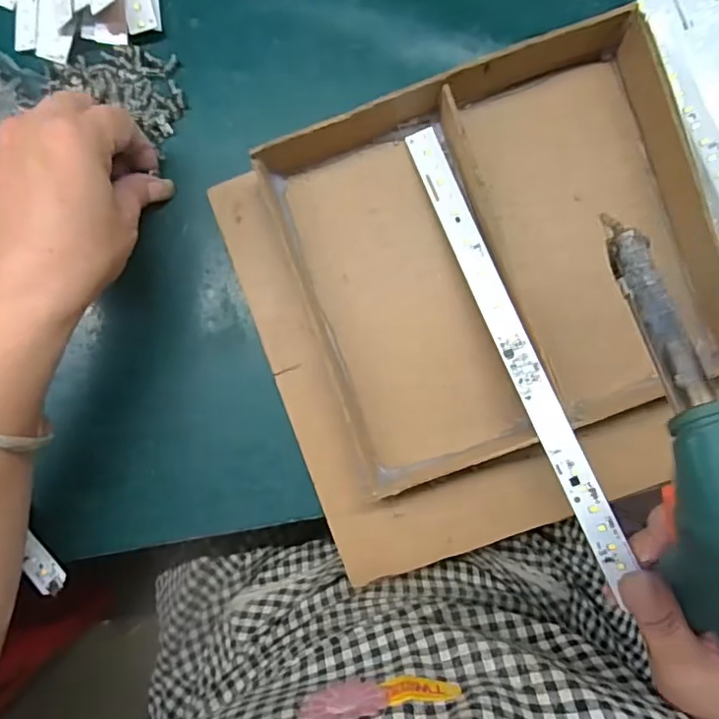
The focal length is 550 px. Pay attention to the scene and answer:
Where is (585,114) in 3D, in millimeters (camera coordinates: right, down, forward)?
(132, -141, 334)

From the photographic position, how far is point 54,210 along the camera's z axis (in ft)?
0.835

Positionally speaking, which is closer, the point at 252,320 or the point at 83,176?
the point at 83,176

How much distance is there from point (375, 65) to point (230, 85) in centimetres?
8.7

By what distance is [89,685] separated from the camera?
3.219 feet

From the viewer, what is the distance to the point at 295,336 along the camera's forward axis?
0.330 meters

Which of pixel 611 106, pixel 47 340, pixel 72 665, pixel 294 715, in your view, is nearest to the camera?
pixel 294 715

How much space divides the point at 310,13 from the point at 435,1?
0.074 metres

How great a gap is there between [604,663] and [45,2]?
19.22 inches

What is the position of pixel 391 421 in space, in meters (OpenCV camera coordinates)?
(0.019, 0.039, 0.327)

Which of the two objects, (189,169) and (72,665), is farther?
(72,665)

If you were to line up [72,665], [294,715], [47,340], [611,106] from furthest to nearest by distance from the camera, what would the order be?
[72,665] → [611,106] → [47,340] → [294,715]

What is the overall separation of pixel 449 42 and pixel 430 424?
0.739 ft

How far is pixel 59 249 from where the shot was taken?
255 mm

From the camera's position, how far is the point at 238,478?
328 mm

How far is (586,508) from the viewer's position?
272 millimetres

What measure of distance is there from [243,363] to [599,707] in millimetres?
253

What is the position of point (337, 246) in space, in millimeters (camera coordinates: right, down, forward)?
(-13, -65, 335)

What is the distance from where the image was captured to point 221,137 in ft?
1.125

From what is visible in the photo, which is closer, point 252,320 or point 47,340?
point 47,340

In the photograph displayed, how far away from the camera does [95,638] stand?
1.012 meters

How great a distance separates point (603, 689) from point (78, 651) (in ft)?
3.526

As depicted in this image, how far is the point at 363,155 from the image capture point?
0.339 m
